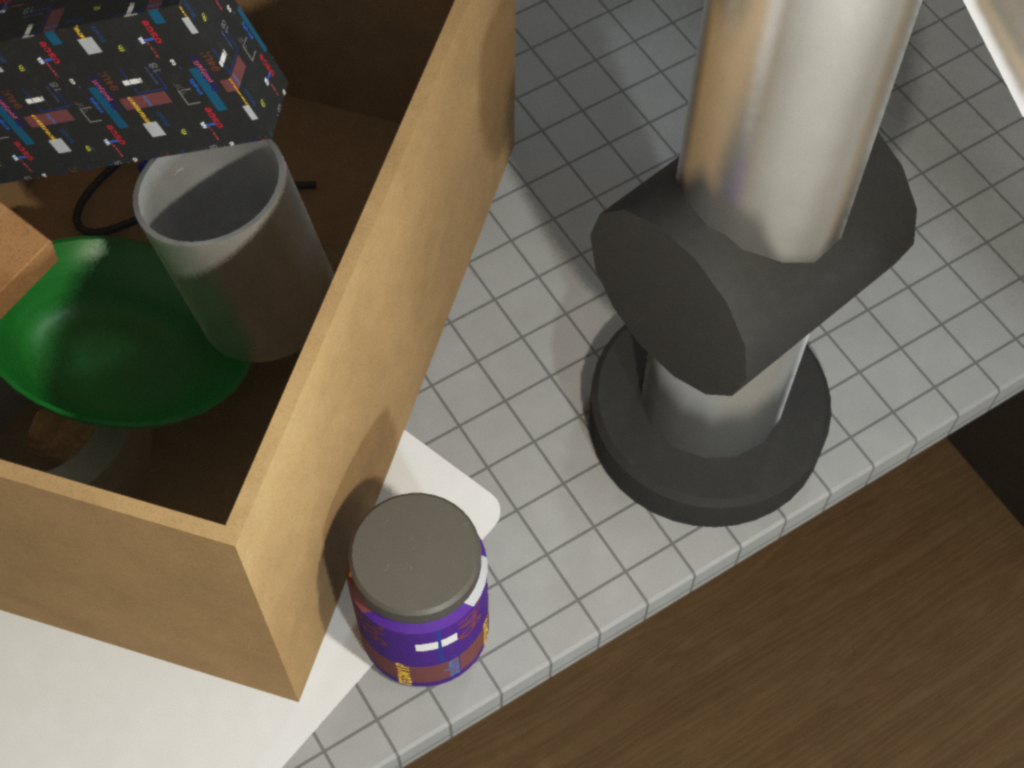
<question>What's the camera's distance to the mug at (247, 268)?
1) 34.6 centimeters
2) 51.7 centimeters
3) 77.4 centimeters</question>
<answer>3</answer>
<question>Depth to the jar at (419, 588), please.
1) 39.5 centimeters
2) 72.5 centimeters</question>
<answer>2</answer>
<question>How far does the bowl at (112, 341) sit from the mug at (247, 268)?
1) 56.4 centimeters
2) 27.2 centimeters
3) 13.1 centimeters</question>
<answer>3</answer>
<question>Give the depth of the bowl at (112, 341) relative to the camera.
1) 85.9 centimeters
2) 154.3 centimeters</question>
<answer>1</answer>
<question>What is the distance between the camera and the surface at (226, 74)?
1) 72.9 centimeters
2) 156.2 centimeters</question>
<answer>1</answer>
